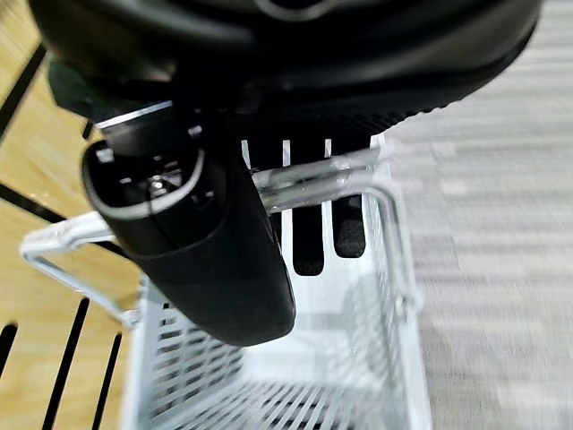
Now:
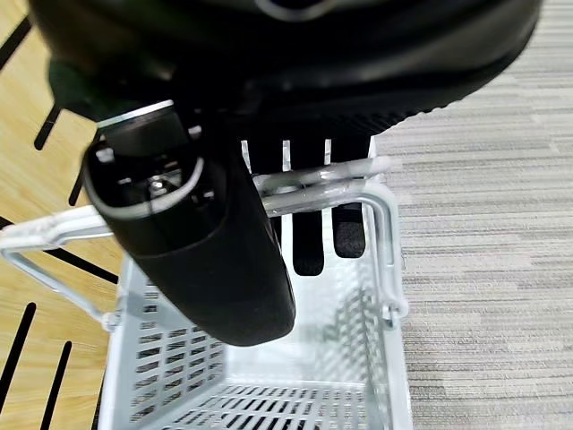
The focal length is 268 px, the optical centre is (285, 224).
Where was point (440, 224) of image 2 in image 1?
[493, 215]
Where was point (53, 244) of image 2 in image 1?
moved
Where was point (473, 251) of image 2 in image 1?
[530, 245]
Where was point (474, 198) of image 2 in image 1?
[533, 186]
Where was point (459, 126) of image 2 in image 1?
[516, 105]
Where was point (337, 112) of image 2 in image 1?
on the gripper
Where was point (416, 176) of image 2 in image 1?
[466, 162]
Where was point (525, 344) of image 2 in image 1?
out of view
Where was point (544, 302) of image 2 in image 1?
out of view
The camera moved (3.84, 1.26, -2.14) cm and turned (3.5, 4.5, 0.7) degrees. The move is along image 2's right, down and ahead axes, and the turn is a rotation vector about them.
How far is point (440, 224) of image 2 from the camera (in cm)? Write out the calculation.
Match in image 1: (493, 215)
Lens distortion: small
Corrected for the turn = (493, 215) rotated by (-3.5, -4.5, -0.7) degrees = (461, 229)
Shift in x = 461 - 440 = 21 px
Pixels from centre = 461 - 285 = 176 px
Depth = (focal length * move right - pixels from centre * move ahead) / shift = (268 * 3.84 - 176 * (-2.14)) / 21 = (1029.12 - (-376.64)) / 21 = 1405.76 / 21 = 66.9 cm
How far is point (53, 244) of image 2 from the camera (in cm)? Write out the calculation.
Match in image 1: it moved, so can't triangulate
Depth ≈ 12.2 cm
